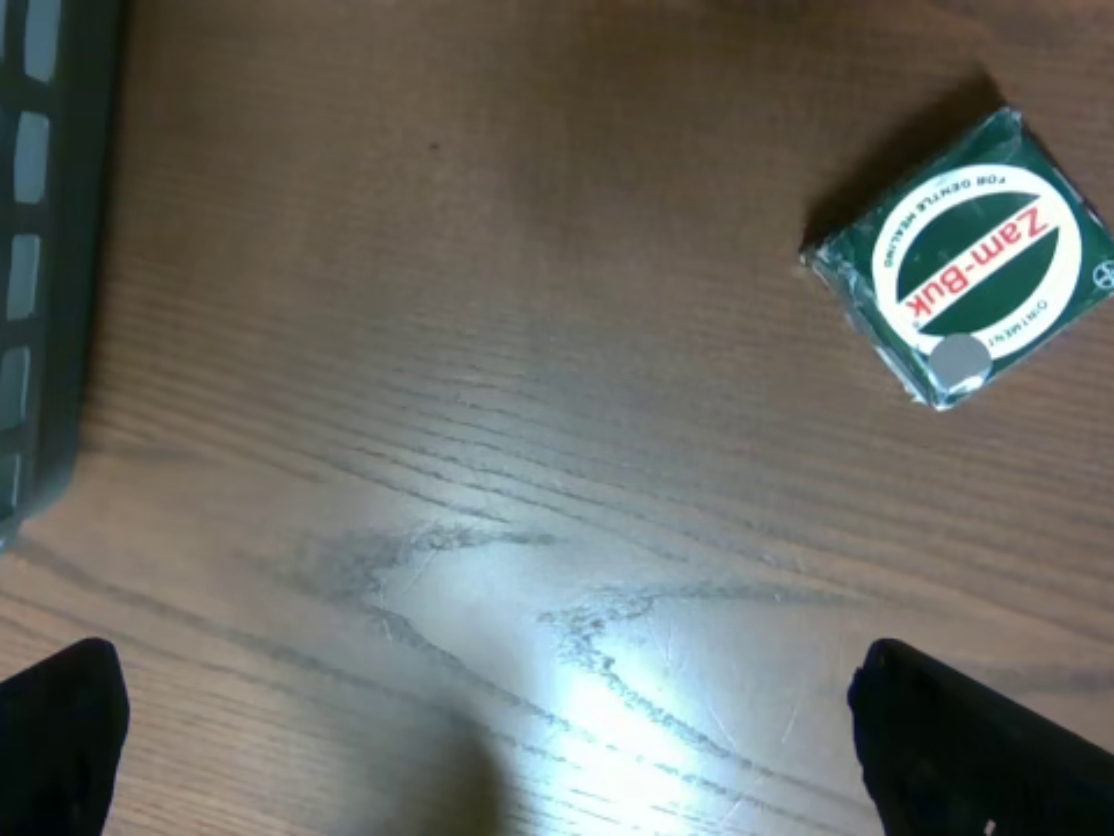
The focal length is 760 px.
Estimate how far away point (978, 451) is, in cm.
24.6
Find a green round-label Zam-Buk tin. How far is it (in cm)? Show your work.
Location: (978, 258)
Opposite edges: (909, 178), (1034, 349)
Apparent span = √((1034 - 909)² + (349 - 178)²) = 212 px
True span ≈ 6.1 cm
Distance from the camera = focal length × true span / apparent span = 760 × 6.1 / 212 = 21.9 cm
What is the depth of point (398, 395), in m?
0.277
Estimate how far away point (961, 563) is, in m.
0.252
